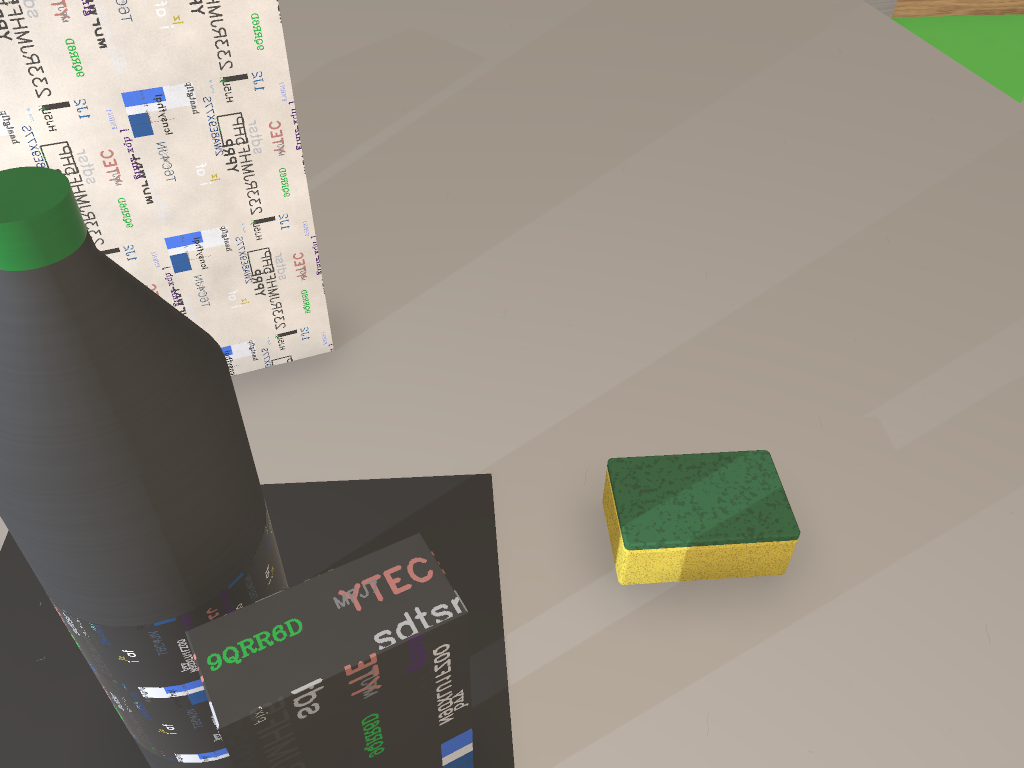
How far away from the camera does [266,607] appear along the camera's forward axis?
315 mm

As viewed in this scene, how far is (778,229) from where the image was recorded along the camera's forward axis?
2.635ft

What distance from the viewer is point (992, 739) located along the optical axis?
470 millimetres

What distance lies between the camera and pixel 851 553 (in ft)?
1.813

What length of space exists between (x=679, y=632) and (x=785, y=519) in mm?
88

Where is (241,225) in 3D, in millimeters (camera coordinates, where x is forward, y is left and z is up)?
(579, 172, 101)

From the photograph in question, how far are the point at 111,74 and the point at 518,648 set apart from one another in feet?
1.256

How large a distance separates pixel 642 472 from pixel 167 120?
34.2 centimetres

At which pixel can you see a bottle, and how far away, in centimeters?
[123, 468], 28.4 centimeters

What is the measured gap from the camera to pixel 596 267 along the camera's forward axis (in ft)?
2.487

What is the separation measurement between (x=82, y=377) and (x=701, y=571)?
1.204ft

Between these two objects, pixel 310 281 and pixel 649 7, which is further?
pixel 649 7

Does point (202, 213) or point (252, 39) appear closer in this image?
point (252, 39)

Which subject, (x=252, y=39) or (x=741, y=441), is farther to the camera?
(x=741, y=441)

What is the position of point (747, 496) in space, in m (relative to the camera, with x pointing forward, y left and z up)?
(0.531, -0.138, -0.066)

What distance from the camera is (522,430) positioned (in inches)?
24.49

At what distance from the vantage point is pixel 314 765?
0.329 m

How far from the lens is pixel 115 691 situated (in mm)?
377
